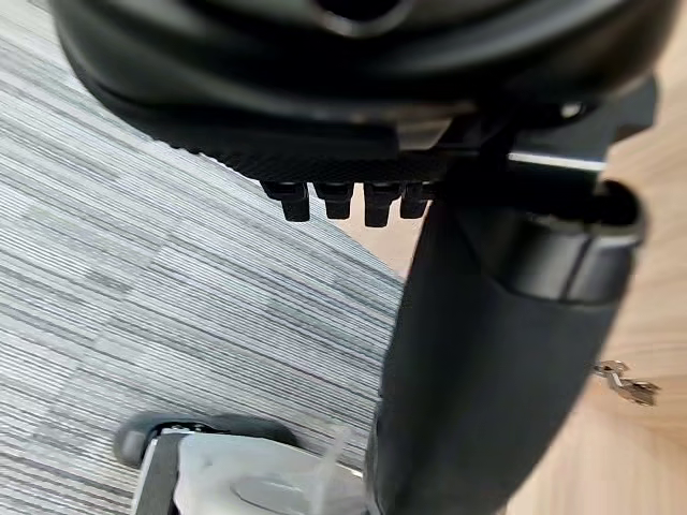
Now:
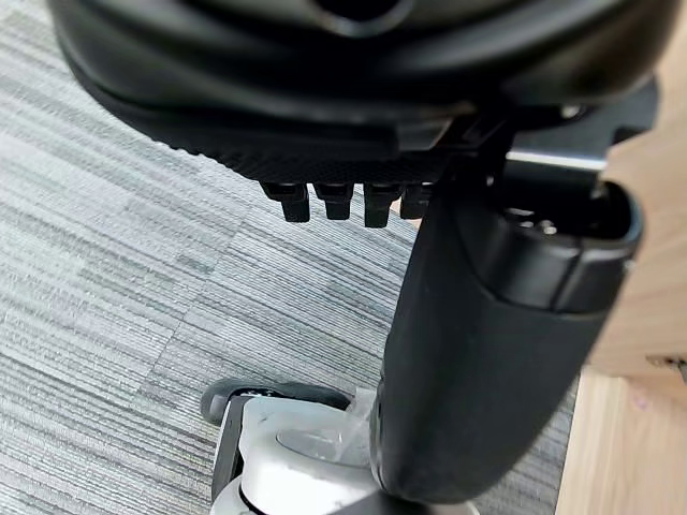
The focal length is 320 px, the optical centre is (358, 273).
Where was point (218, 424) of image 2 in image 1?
[135, 468]
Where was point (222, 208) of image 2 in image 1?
[146, 219]
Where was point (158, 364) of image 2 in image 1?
[59, 401]
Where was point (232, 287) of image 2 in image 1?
[155, 307]
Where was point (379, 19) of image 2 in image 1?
on the gripper
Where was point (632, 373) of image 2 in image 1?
hidden
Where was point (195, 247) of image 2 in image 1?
[111, 262]
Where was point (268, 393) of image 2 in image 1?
[198, 427]
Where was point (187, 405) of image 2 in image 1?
[96, 449]
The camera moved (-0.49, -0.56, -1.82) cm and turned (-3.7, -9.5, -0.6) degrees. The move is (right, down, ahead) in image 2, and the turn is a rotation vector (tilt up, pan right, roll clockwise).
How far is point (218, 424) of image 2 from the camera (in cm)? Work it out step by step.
In image 1: (135, 468)
Lens distortion: small
Corrected for the turn = (135, 468) rotated by (3.7, 9.5, 0.6) degrees = (210, 423)
Disparity in x = 210 - 218 = -8 px, too small to triangulate
Estimated depth ≈ 44.0 cm
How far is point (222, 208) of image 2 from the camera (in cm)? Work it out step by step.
In image 1: (146, 219)
Lens distortion: small
Corrected for the turn = (146, 219) rotated by (3.7, 9.5, 0.6) degrees = (214, 201)
Disparity in x = 214 - 222 = -8 px, too small to triangulate
Estimated depth ≈ 51.4 cm
